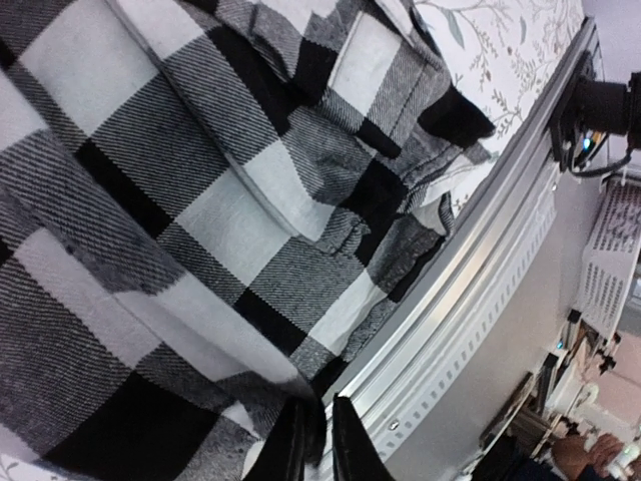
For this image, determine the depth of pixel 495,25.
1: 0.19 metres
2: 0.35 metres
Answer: 1
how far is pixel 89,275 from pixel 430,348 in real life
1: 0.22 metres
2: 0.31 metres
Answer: 1
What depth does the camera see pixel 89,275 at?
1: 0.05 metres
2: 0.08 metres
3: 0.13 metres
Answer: 2
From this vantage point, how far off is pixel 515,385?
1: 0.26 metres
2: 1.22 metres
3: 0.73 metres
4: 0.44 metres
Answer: 4
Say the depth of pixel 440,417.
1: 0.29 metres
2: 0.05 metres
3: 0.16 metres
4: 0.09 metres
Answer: 1
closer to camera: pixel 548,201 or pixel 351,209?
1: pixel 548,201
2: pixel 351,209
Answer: 2
